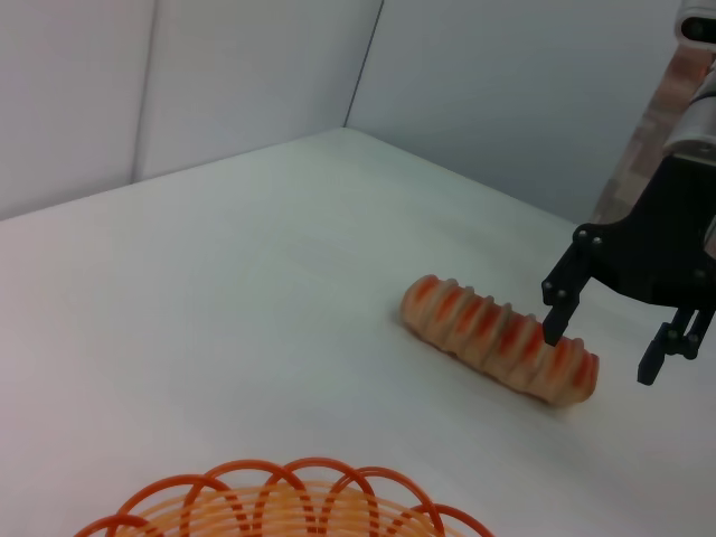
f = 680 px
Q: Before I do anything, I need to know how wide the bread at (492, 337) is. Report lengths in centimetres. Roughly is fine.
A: 5 centimetres
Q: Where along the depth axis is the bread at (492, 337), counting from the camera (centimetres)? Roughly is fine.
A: 45 centimetres
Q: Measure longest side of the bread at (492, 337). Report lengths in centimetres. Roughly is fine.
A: 14 centimetres
